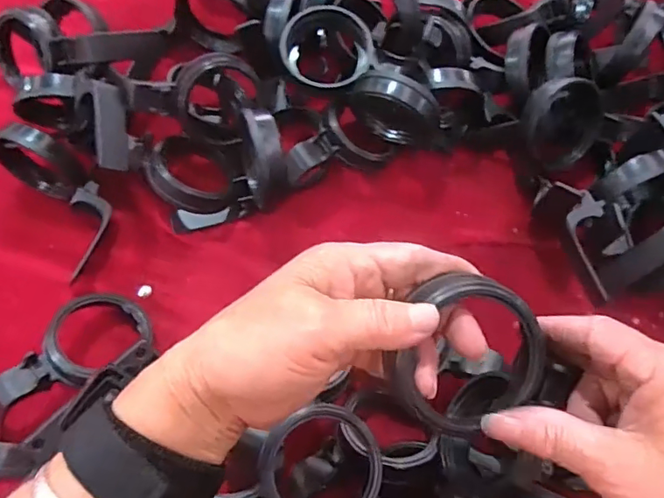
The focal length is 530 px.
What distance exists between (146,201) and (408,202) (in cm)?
21.9

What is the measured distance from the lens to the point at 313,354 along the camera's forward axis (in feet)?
0.643

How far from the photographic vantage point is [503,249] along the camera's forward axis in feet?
1.423

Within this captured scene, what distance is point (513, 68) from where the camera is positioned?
41.9cm

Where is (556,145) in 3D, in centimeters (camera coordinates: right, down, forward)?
(18.3, -8.4, 42.2)

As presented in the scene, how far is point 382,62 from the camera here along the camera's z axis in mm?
420

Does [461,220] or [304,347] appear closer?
[304,347]

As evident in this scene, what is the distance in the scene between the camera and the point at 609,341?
0.219 m

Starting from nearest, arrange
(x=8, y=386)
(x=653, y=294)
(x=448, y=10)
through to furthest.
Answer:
(x=8, y=386) < (x=653, y=294) < (x=448, y=10)

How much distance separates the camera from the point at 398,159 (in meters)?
0.453

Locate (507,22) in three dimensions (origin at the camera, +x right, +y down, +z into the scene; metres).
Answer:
(0.154, -0.199, 0.455)

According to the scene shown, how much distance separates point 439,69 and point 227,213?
0.209 m

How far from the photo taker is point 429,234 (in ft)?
1.458

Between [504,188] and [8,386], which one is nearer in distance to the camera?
[8,386]

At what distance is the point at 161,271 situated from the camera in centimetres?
43.5

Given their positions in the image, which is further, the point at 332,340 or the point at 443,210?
the point at 443,210

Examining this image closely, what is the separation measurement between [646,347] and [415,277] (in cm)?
9.8

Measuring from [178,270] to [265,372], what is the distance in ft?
0.855

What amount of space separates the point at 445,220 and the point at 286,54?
0.621ft

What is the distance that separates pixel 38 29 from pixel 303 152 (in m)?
0.229

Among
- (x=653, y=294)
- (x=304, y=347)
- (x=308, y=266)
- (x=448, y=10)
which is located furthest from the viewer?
(x=448, y=10)

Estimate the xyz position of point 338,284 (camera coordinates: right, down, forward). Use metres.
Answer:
(0.003, 0.015, 0.216)

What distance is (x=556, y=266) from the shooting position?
1.362 ft
